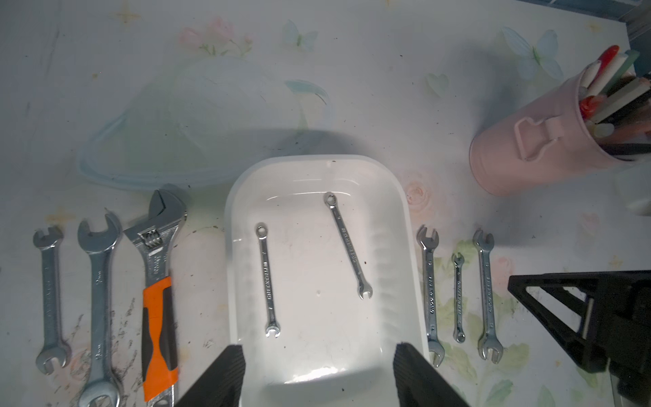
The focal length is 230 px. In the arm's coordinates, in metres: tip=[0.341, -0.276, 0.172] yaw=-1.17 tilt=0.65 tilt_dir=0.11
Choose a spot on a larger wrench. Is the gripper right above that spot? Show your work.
Larger wrench: at (365, 289)
Going straight down, the gripper lands at: (288, 288)
Offset right in the image ≈ 0.087 m
Offset up in the image ≈ -0.004 m
Image right, in the arm's axes = (cos(yaw), sin(yaw)) = (cos(-1.17), sin(-1.17)) = (0.390, -0.921)
Image up, in the arm's axes = (-sin(yaw), cos(yaw)) = (0.921, 0.390)
Move = offset right × image right + offset up × image up = 0.087 × (0.390, -0.921) + (-0.004) × (0.921, 0.390) = (0.030, -0.082) m
Goal = tip + move = (0.341, -0.276) + (0.030, -0.082) = (0.371, -0.358) m
Length of the move = √(0.030² + (-0.082)²) = 0.087 m
Lined up (within 0.02 m)? 0.087 ≥ 0.02, so no
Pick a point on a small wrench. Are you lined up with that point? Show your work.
Small wrench: at (489, 344)
Going straight down, the gripper lands at: (288, 288)
Offset right in the image ≈ 0.245 m
Offset up in the image ≈ -0.069 m
Image right, in the arm's axes = (cos(yaw), sin(yaw)) = (cos(-1.17), sin(-1.17)) = (0.390, -0.921)
Image up, in the arm's axes = (-sin(yaw), cos(yaw)) = (0.921, 0.390)
Move = offset right × image right + offset up × image up = 0.245 × (0.390, -0.921) + (-0.069) × (0.921, 0.390) = (0.032, -0.253) m
Goal = tip + move = (0.341, -0.276) + (0.032, -0.253) = (0.373, -0.529) m
Length of the move = √(0.032² + (-0.253)²) = 0.255 m
Lined up (within 0.02 m)? 0.255 ≥ 0.02, so no
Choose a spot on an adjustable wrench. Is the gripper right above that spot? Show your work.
Adjustable wrench: at (152, 233)
Going straight down, the gripper lands at: (288, 288)
Offset right in the image ≈ -0.132 m
Offset up in the image ≈ 0.054 m
Image right, in the arm's axes = (cos(yaw), sin(yaw)) = (cos(-1.17), sin(-1.17)) = (0.390, -0.921)
Image up, in the arm's axes = (-sin(yaw), cos(yaw)) = (0.921, 0.390)
Move = offset right × image right + offset up × image up = -0.132 × (0.390, -0.921) + 0.054 × (0.921, 0.390) = (-0.002, 0.143) m
Goal = tip + move = (0.341, -0.276) + (-0.002, 0.143) = (0.339, -0.133) m
Length of the move = √((-0.002)² + 0.143²) = 0.143 m
Lined up (within 0.02 m)? 0.143 ≥ 0.02, so no
